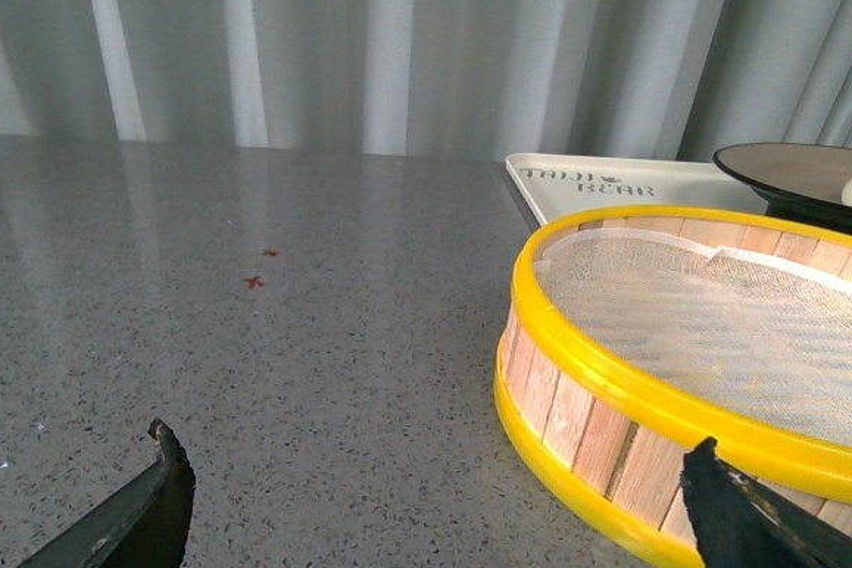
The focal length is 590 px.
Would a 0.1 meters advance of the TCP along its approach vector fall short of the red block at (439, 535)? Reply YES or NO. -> Not in this picture.
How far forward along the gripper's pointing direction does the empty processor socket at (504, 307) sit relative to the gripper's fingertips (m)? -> Not in view.
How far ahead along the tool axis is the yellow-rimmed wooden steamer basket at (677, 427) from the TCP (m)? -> 0.068
